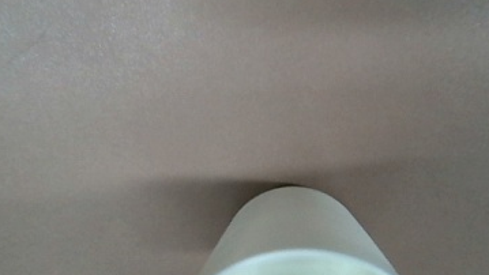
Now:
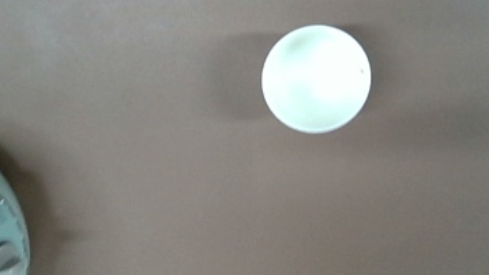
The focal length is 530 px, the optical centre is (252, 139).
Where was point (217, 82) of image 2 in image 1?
[110, 267]
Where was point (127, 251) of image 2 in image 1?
out of view
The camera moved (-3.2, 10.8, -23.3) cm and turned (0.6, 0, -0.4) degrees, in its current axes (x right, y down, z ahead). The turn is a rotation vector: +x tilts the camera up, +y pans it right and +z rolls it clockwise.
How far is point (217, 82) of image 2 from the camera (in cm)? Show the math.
Match in image 1: (110, 267)
Lens distortion: small
Corrected for the turn = (110, 267) rotated by (-0.6, 0, 0.4) degrees = (109, 272)
Parallax in y = 272 - 82 = 190 px
Pixels from centre = 272 - 139 = 133 px
Depth = (focal length × move down - pixels from centre × move ahead) / parallax = (530 × 10.8 - 133 × (-23.3)) / 190 = (5724 - (-3098.9)) / 190 = 8822.9 / 190 = 46.4 cm
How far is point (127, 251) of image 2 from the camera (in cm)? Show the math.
Match in image 1: out of view, so can't triangulate
Depth ≈ 50.3 cm
